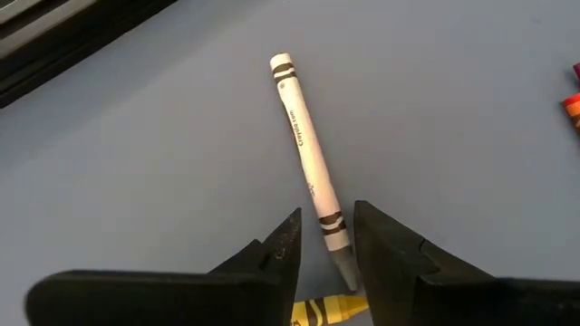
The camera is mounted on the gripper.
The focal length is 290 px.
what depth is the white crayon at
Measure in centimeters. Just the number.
11.0

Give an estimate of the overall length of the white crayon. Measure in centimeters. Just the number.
9.5

